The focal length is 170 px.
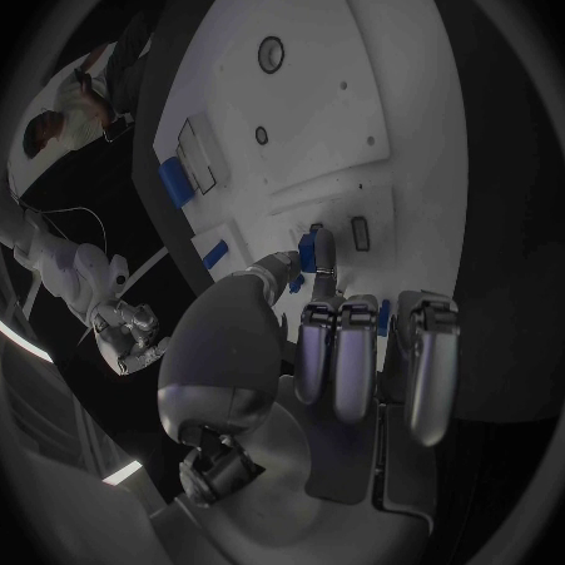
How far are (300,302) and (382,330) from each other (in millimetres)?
124

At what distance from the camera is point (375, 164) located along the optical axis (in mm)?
92

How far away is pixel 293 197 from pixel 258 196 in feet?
0.145

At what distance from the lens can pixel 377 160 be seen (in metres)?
0.089

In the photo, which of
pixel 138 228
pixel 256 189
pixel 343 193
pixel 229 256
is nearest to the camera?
pixel 343 193

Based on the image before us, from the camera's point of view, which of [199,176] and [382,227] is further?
[199,176]

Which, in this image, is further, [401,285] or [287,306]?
[287,306]

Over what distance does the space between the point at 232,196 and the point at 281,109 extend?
113 mm

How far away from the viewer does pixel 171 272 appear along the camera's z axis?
4.568ft

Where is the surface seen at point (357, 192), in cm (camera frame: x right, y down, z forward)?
(5.3, -5.1, 10.6)

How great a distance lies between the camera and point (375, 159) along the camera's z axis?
3.31 inches

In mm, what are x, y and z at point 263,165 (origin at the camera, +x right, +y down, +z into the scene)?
(-17, -81, 134)

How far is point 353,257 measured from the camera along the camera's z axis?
0.442 feet

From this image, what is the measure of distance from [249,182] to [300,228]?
0.069 m

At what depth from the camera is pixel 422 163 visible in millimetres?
72

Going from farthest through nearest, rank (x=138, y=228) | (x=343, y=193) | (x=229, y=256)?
(x=138, y=228), (x=229, y=256), (x=343, y=193)

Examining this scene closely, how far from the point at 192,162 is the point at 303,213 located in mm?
151

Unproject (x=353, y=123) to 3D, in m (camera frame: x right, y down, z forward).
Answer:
(0.042, -0.077, 0.079)

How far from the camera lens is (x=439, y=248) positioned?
9.0 centimetres

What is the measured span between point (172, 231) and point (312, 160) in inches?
19.10

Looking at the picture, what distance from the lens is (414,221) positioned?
3.72 inches

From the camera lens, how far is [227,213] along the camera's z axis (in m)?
0.217

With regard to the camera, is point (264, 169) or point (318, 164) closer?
point (318, 164)
